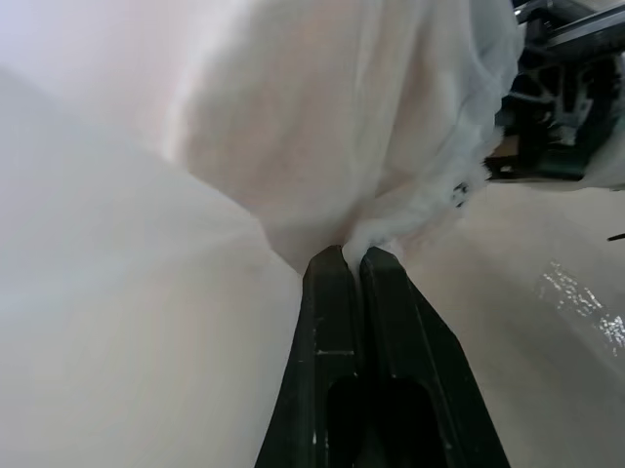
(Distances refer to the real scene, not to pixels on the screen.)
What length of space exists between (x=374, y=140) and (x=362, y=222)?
20 mm

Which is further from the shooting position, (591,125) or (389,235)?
(591,125)

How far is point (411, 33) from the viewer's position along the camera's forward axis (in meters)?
0.086

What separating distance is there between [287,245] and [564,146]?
108 mm

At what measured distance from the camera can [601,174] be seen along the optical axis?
0.455ft

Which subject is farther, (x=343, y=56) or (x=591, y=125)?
(x=591, y=125)

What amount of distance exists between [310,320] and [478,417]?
2.9cm

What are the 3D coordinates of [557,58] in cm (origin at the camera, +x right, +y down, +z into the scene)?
(7.8, -5.7, 12.1)

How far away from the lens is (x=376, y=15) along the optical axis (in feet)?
0.260

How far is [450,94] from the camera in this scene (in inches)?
3.81

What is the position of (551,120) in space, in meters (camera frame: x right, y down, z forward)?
(0.082, -0.040, 0.131)

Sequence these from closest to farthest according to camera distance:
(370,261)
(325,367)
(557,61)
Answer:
(325,367) → (370,261) → (557,61)

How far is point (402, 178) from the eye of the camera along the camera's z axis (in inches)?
4.03

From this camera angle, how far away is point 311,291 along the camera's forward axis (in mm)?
71

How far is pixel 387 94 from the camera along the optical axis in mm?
89

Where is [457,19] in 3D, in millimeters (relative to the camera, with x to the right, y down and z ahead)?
(35, -52, 91)

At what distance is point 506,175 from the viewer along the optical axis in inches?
5.87

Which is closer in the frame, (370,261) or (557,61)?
(370,261)

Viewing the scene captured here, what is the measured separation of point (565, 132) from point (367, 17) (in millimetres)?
94

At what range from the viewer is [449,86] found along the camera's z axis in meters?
0.096

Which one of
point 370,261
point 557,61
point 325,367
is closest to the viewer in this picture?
point 325,367

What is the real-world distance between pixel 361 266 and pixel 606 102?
11.1 cm

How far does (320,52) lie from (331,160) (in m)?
0.023
